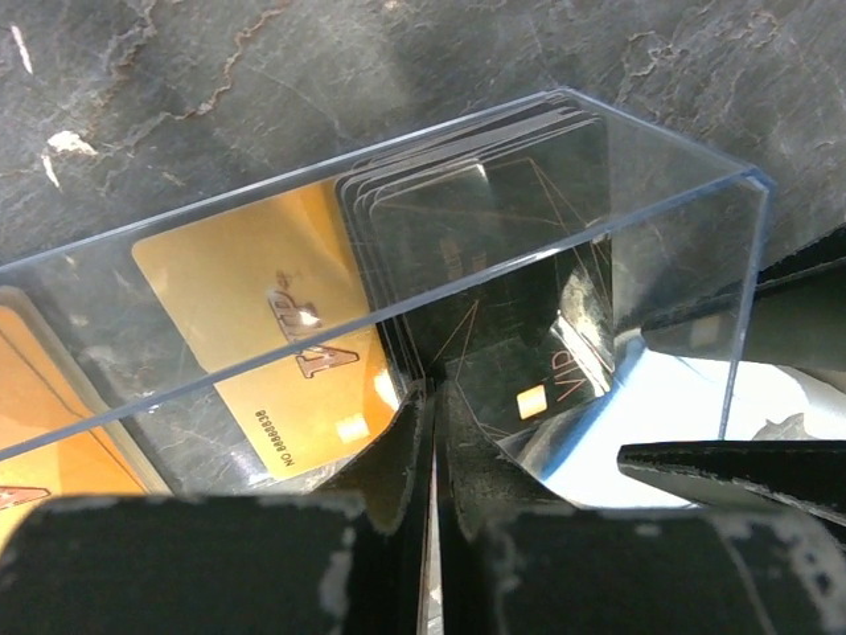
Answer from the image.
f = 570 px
**Question:** is the box at [183, 357] on the left or right of the robot's hand in this shot?
**Answer:** Left

**Question:** what side of the card at [253, 277] is the gripper on, horizontally speaking, in this image?
**Answer:** Right

